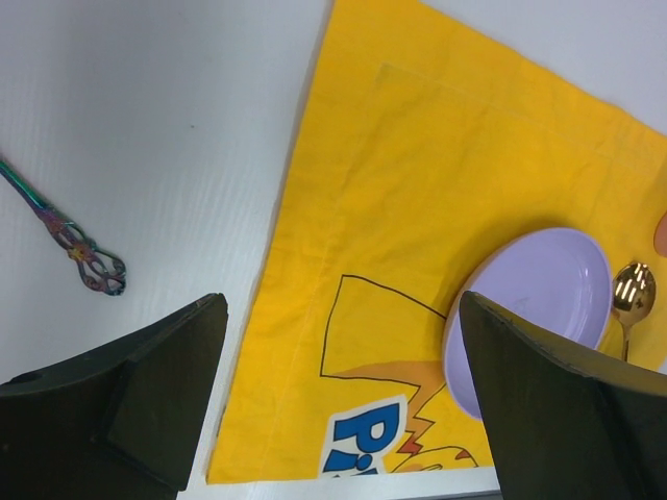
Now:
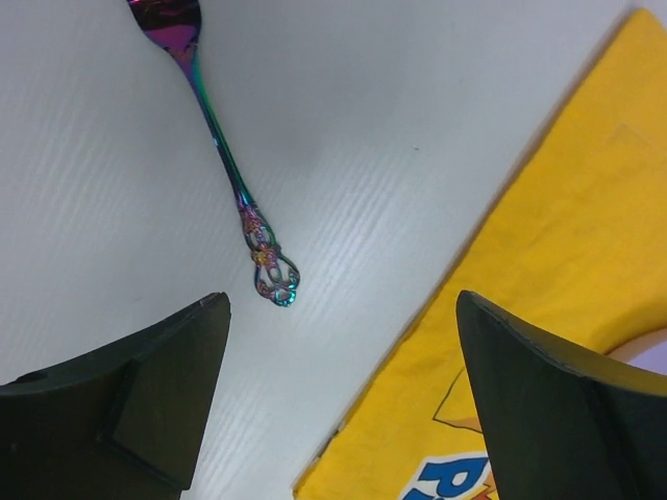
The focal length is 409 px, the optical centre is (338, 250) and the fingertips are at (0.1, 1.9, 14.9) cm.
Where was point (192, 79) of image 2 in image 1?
out of view
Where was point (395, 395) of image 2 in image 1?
[267, 358]
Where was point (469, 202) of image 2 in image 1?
[263, 163]
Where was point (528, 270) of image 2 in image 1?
[352, 212]
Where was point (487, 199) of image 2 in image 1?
[283, 156]
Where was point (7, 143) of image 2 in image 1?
out of view
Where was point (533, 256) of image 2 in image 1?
[350, 199]
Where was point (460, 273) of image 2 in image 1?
[279, 229]
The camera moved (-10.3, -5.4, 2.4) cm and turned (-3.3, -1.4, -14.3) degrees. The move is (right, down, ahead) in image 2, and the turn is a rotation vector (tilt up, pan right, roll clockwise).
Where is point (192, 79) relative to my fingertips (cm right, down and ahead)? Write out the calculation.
In image 1: out of view, so can't triangulate
Estimated depth: about 17.7 cm
Right of the camera = (x - centre x) * depth / focal length = (192 - 338) * 17.7 / 409 = -6.3 cm
Down from the camera = (y - centre y) * depth / focal length = (79 - 250) * 17.7 / 409 = -7.4 cm
Offset = (right, down, depth) - fingertips = (-6.3, -7.4, 17.7) - (0.1, 1.9, 14.9) = (-6.4, -9.3, 2.8) cm
Would the fingertips close on that exact spot? no
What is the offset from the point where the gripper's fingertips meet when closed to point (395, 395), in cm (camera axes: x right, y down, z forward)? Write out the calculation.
In image 1: (267, 358)
Lens distortion: small
With the camera's turn undone = (267, 358) rotated by (3.3, 1.4, 14.3) degrees = (257, 314)
Shift in x = 257 - 395 = -138 px
Pixels from centre = 257 - 338 = -81 px
Depth = (focal length * move right - pixels from centre * move ahead) / shift = (409 * (-10.3) - (-81) * 2.4) / (-138) = (-4212.7 - (-194.4)) / (-138) = -4018.3 / (-138) = 29.1 cm
Right of the camera = (x - centre x) * depth / focal length = (395 - 338) * 29.1 / 409 = 4.1 cm
Down from the camera = (y - centre y) * depth / focal length = (395 - 250) * 29.1 / 409 = 10.3 cm
Offset = (right, down, depth) - fingertips = (4.1, 10.3, 29.1) - (0.1, 1.9, 14.9) = (4.0, 8.4, 14.2) cm
Would the fingertips close on that exact spot? no
